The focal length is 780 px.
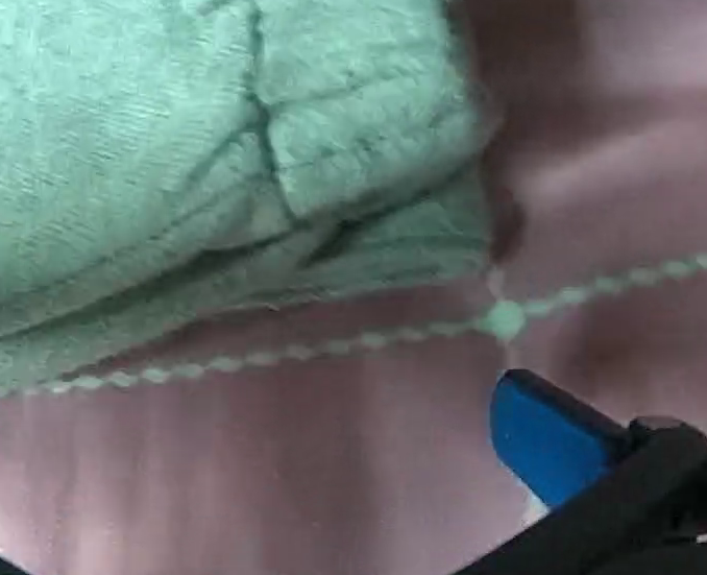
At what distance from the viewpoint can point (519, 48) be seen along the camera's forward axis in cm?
21.2

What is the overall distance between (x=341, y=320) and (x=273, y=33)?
0.07 meters

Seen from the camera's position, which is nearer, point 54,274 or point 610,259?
point 54,274

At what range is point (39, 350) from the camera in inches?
6.92

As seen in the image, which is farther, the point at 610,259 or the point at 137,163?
the point at 610,259

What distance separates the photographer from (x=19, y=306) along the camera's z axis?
163mm

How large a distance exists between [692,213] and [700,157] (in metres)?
0.02

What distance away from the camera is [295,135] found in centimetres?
15.6

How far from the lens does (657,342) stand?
0.18m

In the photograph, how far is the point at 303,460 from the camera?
0.18 metres

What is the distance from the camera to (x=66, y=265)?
0.528 ft

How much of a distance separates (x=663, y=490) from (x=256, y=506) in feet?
0.38

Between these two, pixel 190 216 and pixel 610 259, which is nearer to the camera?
pixel 190 216

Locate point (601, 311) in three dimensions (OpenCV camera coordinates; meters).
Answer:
(0.062, 0.007, 0.187)

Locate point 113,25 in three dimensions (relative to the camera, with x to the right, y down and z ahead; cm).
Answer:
(-5.8, -6.3, 17.3)

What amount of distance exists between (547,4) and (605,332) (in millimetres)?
100

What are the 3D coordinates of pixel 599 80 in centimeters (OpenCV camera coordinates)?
(7.1, -5.7, 20.8)

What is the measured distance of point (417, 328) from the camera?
0.19 m

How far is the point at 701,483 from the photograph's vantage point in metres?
0.09

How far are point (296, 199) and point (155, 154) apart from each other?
3.3 centimetres

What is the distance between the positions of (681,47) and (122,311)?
0.572 feet
